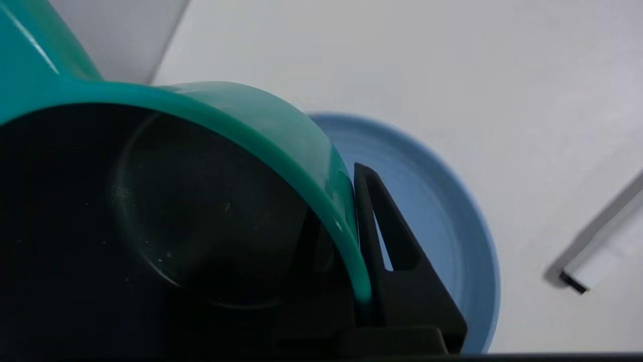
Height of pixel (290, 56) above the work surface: 0 mm
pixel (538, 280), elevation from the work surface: 0 mm
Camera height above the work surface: 220 mm
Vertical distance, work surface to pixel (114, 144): 151 mm
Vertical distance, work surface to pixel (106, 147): 153 mm
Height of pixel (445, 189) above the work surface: 16 mm
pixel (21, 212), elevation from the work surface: 169 mm
